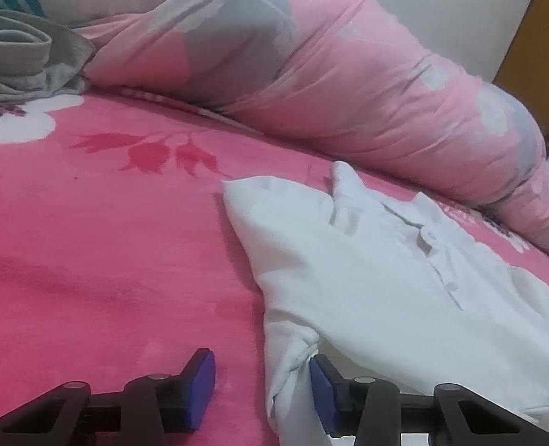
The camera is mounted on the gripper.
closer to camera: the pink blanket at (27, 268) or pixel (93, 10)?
pink blanket at (27, 268)
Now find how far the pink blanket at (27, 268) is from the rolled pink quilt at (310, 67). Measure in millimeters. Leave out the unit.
390
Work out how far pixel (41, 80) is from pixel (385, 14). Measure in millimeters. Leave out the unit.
479
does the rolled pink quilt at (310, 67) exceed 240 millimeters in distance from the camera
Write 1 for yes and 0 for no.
1
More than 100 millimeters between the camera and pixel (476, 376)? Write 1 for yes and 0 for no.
1
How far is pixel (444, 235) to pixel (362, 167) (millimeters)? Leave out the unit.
170
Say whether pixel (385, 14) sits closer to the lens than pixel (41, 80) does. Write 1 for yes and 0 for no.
0
